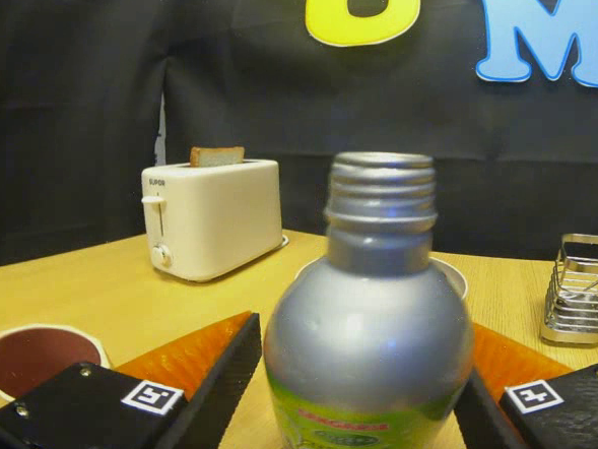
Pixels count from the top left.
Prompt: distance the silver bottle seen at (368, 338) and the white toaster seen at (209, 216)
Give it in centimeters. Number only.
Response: 37.3

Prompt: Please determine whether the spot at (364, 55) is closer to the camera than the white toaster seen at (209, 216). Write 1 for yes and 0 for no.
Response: 0

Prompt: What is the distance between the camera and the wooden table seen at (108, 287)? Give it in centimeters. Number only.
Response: 39.5

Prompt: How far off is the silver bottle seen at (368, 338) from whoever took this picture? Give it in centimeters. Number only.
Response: 8.1

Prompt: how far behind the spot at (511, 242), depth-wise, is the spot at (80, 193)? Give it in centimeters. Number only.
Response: 30.2

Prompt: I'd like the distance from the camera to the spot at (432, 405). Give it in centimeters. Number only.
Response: 8.0

